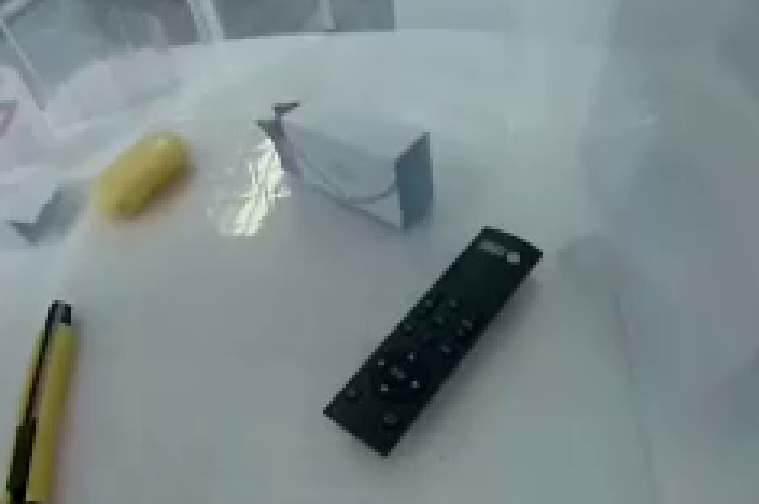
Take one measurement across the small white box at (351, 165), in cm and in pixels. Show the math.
True span ≈ 6.4 cm
Opposite edges: (339, 203), (370, 111)
Span in the image = √((370 - 339)² + (203 - 111)²) = 97 px
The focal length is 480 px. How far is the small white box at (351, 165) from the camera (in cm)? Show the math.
Distance = focal length × true span / span in the image = 480 × 6.4 / 97 = 31.7 cm
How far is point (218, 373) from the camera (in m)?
0.258
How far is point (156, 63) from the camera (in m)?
0.427
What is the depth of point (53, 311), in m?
0.264
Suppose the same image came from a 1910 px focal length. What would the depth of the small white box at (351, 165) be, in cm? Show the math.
Distance = focal length × true span / span in the image = 1910 × 6.4 / 97 = 126.0 cm
